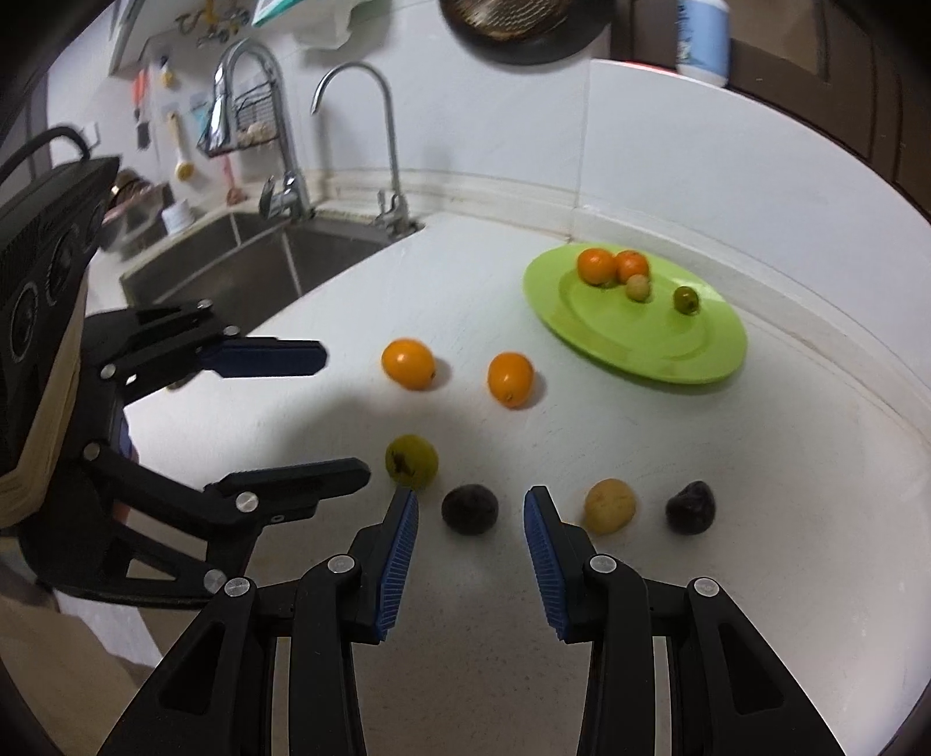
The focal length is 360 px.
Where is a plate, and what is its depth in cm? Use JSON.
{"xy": [647, 339], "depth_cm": 27.2}
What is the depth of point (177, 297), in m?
0.43
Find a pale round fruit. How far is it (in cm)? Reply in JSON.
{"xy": [609, 502], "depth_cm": 16.1}
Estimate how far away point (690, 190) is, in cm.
29.4
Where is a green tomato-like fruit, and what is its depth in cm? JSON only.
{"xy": [412, 463], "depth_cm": 17.7}
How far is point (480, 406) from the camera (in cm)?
23.3
